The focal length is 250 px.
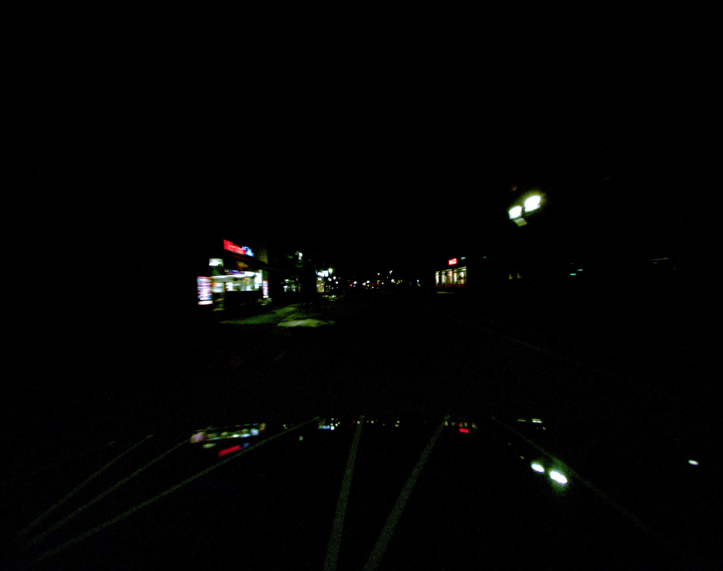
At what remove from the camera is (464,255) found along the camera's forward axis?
14995 mm

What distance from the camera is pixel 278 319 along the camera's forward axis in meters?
13.2

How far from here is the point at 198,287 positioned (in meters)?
11.1

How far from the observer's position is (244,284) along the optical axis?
60.7ft

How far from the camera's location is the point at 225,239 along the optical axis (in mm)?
13368

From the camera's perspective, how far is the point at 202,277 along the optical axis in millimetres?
11448

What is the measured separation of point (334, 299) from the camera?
81.7 feet

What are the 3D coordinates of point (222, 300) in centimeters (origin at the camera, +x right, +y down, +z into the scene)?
(-721, 61, 1306)

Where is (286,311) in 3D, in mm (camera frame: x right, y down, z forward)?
(-5273, 1598, 17497)

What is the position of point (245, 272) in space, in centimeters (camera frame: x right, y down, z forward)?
(-727, -99, 1570)

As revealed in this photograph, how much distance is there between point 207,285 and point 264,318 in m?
3.36

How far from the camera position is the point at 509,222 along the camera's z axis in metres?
22.8

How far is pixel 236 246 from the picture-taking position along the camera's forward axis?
14.6m

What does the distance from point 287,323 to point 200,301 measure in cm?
380
